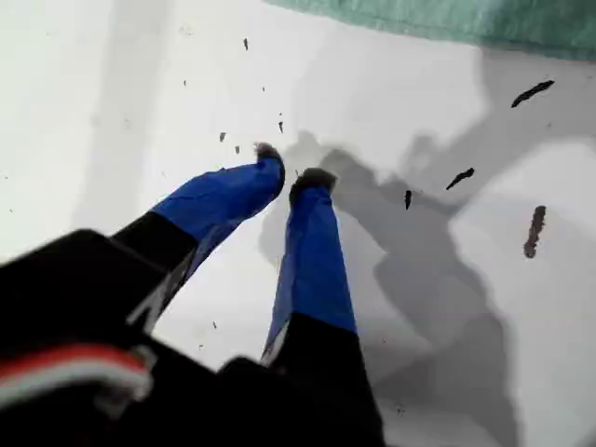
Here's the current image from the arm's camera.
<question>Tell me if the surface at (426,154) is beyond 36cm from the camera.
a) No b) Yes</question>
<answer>a</answer>
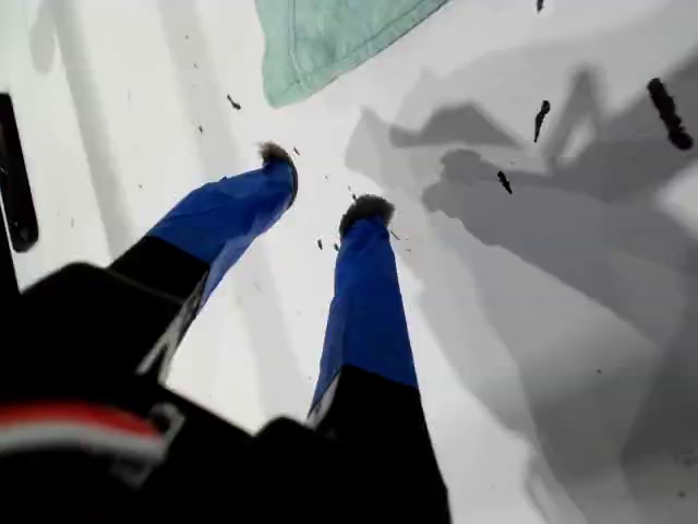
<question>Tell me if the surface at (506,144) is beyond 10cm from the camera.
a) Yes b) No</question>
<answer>a</answer>
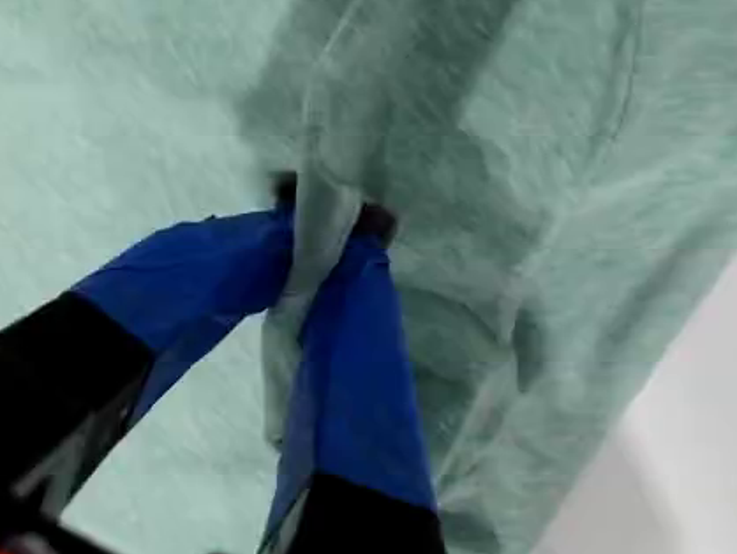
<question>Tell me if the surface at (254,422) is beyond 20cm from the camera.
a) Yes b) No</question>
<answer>a</answer>
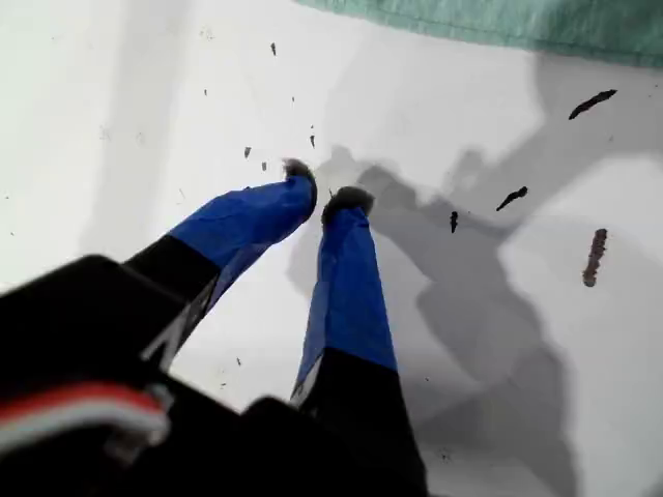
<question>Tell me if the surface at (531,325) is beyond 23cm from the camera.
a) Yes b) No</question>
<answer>b</answer>
